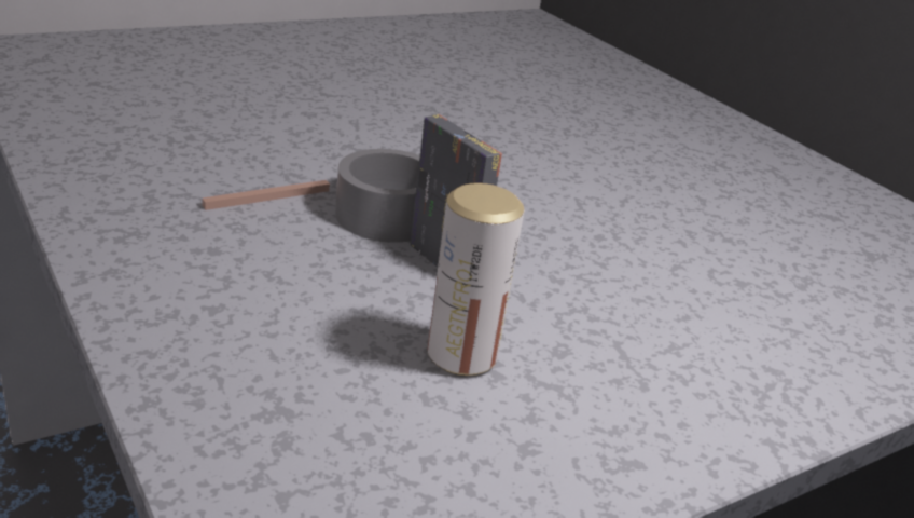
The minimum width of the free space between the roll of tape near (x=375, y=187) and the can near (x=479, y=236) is 14.5cm.
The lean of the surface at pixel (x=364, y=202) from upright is 0 deg.
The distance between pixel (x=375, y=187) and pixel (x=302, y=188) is 10.2cm.
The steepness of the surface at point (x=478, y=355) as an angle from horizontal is 90 deg.
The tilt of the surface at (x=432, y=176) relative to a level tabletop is 90 deg.
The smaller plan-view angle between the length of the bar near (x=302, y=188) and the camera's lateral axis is 32 deg.
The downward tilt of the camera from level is 30 deg.
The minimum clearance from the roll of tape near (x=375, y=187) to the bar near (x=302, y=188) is 2.2cm.
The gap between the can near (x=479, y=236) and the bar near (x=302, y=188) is 25.1cm.
